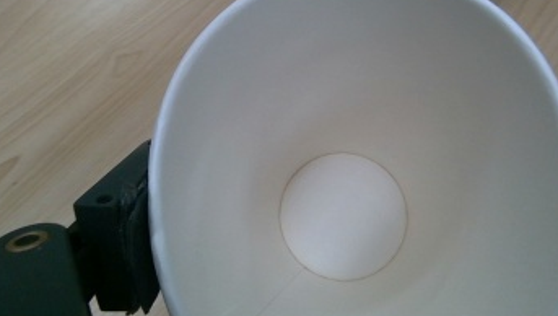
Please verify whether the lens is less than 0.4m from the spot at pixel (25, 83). yes
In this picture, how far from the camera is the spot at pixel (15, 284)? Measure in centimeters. Close to 5.6cm.
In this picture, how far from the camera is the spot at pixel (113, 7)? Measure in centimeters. About 21.8cm from the camera.
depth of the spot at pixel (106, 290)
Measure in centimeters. I'd say 7.2cm.
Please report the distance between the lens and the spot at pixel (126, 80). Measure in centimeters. Its depth is about 20.5cm.
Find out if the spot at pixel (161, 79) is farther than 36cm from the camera no
